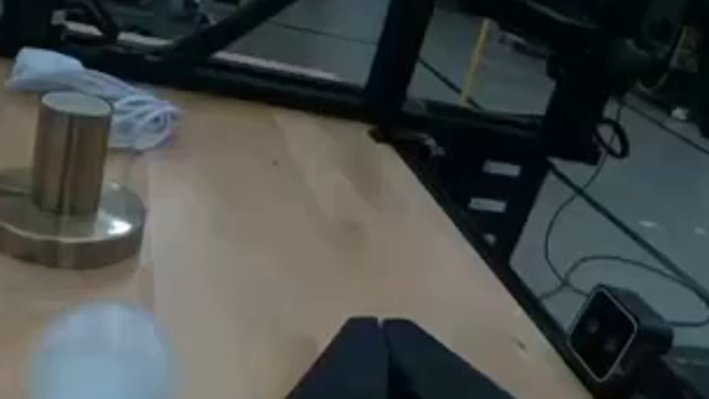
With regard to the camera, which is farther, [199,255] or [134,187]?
[134,187]

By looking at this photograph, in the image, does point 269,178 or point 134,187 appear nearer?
point 134,187

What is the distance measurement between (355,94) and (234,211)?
331 mm

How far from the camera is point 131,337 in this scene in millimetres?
304

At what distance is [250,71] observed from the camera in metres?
0.798

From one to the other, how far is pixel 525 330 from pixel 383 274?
10.1 centimetres

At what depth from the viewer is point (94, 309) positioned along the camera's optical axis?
31.7cm

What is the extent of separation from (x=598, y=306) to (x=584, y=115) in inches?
19.10

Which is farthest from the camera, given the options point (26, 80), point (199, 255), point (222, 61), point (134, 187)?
point (222, 61)

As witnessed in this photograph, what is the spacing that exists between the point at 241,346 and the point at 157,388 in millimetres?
99

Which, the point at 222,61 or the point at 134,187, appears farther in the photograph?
the point at 222,61

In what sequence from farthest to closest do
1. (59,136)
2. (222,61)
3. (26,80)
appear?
(222,61) > (26,80) > (59,136)

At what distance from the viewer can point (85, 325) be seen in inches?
12.01

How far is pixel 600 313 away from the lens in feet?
1.458

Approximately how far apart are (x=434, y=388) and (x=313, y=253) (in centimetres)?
43.5

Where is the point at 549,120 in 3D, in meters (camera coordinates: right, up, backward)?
(0.225, 0.092, -0.898)

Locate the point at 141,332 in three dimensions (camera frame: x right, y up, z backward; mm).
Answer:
(-89, -56, -309)

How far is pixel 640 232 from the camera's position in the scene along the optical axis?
3.114m

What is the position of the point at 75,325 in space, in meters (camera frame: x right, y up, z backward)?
(-0.116, -0.052, -0.305)

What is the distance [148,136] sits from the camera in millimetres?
601

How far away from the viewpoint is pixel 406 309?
48.2cm

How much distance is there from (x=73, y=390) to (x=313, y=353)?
0.158 metres

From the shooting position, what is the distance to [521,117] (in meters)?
0.917
